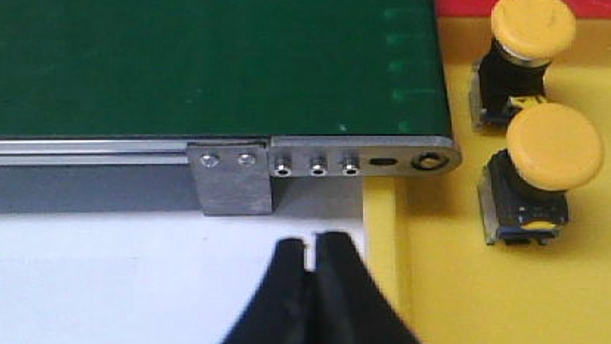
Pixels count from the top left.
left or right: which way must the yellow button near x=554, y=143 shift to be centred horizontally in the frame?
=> Left.
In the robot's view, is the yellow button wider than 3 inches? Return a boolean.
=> False
